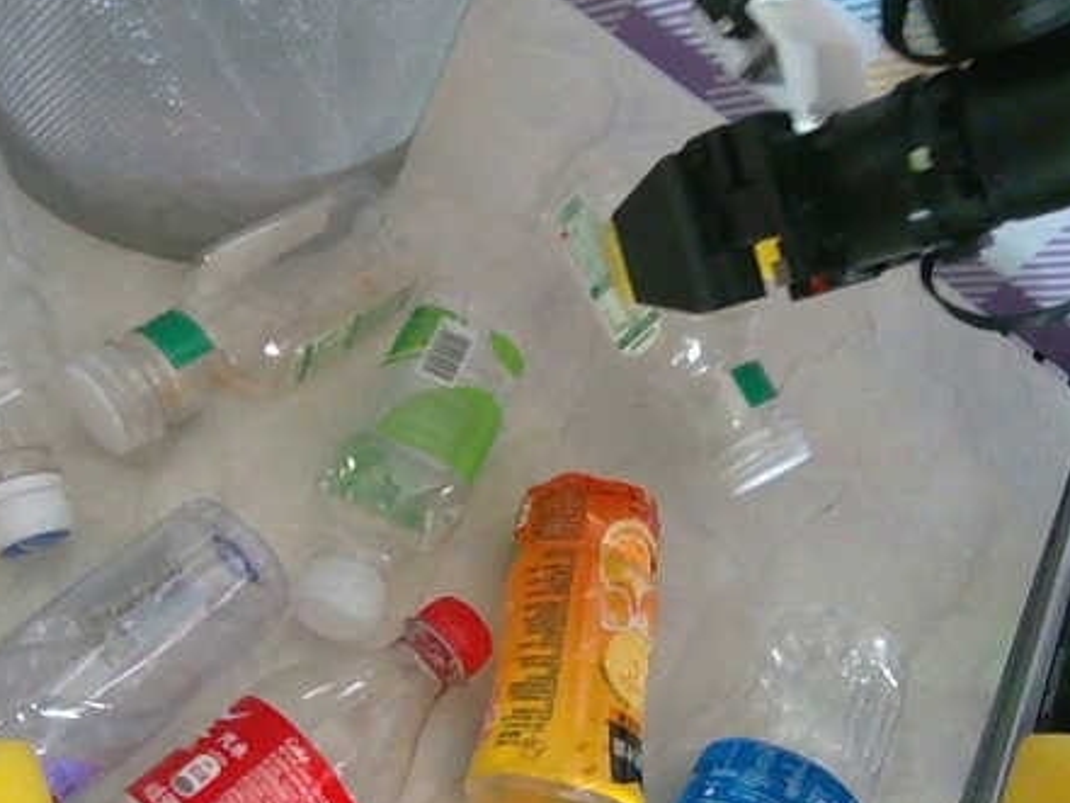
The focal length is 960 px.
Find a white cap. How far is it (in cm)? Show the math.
Position in the image: (23, 513)
Endpoints: (12, 479), (35, 548)
Apparent size = sqrt((35 - 12)**2 + (548 - 479)**2) = 73 px
True size ~ 2.5 cm
Distance = focal length * true size / apparent size = 960 * 2.5 / 73 = 32.9 cm
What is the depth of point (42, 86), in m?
0.37
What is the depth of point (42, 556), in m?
0.35
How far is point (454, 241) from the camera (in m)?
0.51
